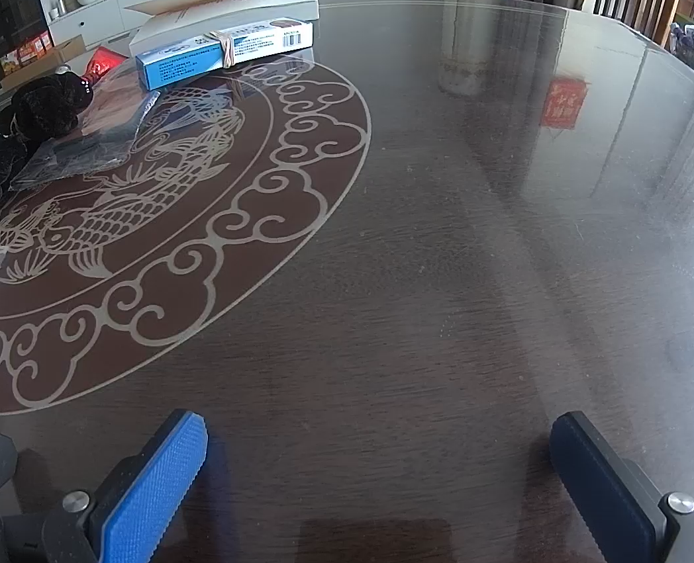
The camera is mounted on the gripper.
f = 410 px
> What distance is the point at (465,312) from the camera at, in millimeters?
I'd estimate 136 millimeters.
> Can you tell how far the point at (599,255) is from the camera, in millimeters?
Somewhere near 149 millimeters.
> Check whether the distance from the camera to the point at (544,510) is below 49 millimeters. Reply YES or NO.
NO
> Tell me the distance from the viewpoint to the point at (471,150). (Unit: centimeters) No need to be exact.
The camera is 20 centimeters from the point at (471,150).
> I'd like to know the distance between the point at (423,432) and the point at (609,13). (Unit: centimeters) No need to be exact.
Around 242 centimeters.
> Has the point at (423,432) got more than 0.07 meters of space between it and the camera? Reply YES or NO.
YES
